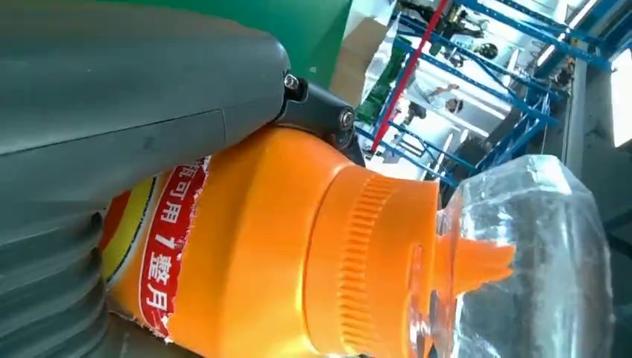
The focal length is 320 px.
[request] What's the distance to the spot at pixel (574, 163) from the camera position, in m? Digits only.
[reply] 2.45
